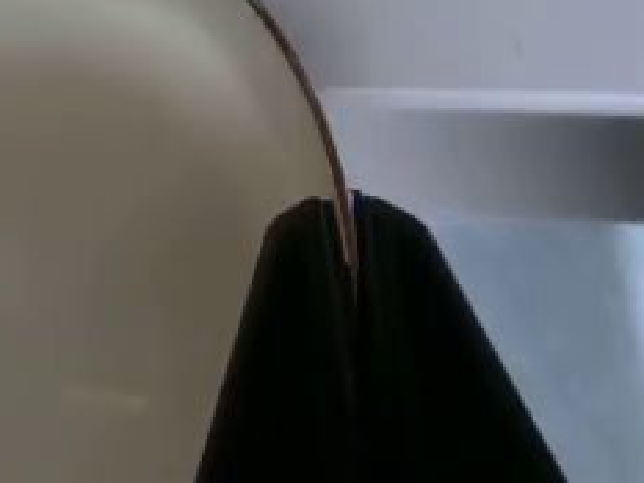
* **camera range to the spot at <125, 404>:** 15 centimeters
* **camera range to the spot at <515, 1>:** 19 centimeters
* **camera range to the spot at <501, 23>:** 19 centimeters
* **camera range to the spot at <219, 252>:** 15 centimeters
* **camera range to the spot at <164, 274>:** 15 centimeters
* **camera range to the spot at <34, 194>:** 15 centimeters
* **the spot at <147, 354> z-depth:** 15 centimeters
